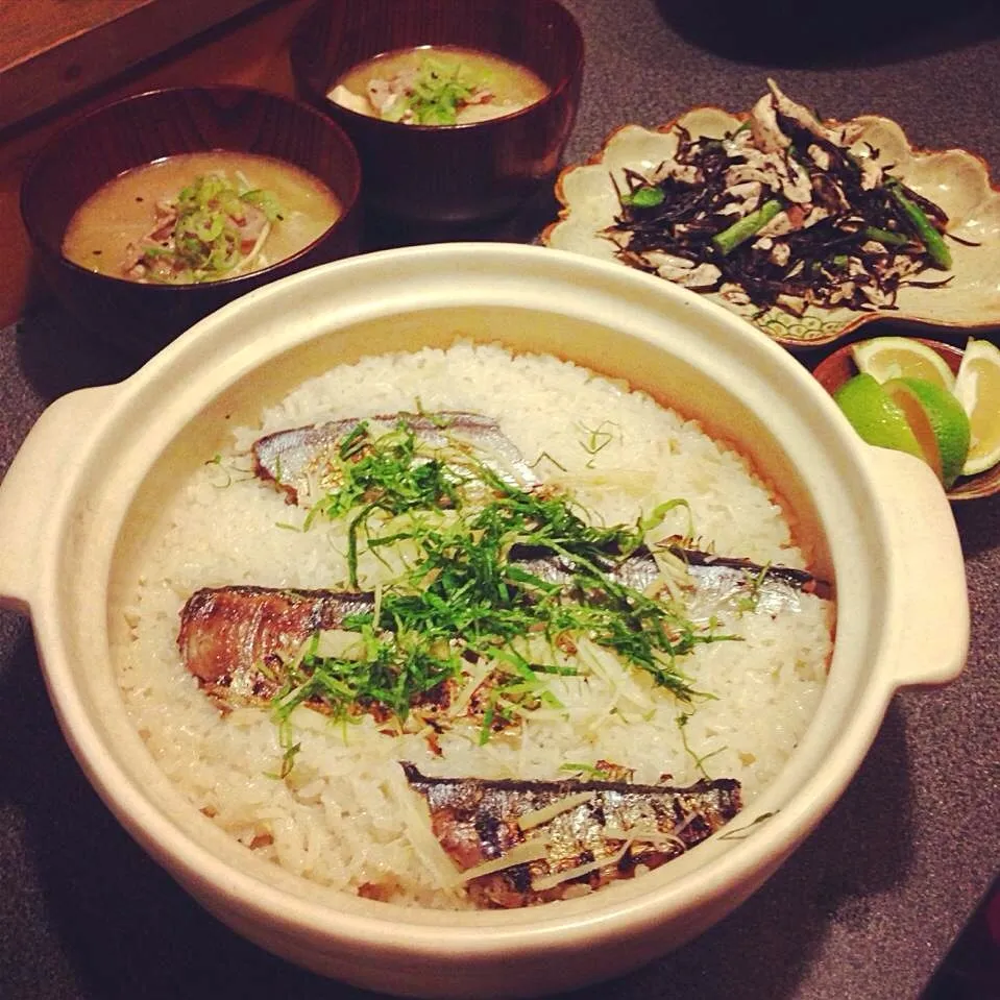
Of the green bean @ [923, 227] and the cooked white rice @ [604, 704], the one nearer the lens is the cooked white rice.
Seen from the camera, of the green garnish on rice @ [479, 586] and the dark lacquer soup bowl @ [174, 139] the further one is the dark lacquer soup bowl.
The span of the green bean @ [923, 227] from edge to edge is 0.3 inches.
